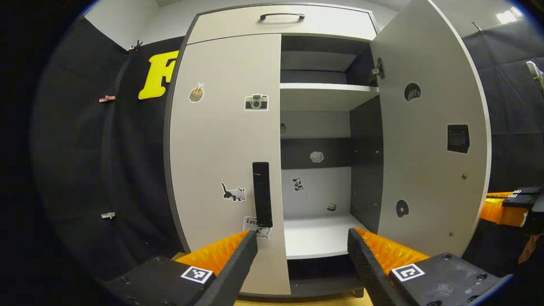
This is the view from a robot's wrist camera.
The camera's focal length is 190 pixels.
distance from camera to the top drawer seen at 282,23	352 mm.
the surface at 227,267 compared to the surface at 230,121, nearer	The surface at 227,267.
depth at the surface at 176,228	381 mm.
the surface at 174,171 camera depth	375 mm.
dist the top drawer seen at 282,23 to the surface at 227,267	520 mm.
